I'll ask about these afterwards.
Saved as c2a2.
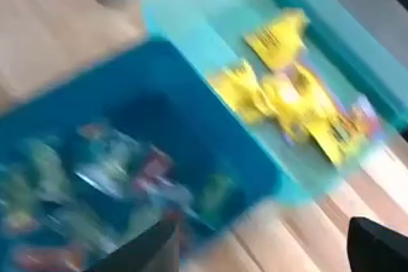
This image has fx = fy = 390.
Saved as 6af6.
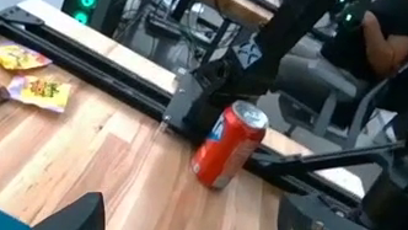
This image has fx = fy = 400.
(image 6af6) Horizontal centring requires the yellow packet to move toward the right.
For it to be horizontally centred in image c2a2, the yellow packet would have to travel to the left.
